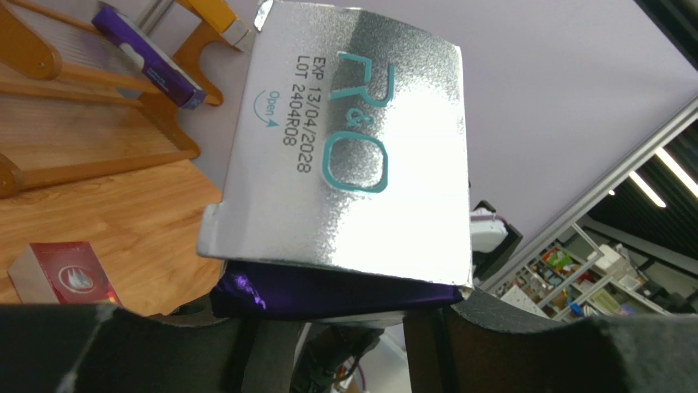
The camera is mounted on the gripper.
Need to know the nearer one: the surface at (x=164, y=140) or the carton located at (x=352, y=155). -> carton located at (x=352, y=155)
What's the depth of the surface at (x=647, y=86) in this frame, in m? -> 0.768
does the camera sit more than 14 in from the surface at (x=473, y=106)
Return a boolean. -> true
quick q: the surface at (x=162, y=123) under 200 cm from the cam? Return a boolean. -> true
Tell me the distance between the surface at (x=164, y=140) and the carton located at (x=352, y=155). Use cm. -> 83.6
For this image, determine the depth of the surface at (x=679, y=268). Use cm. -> 374.8
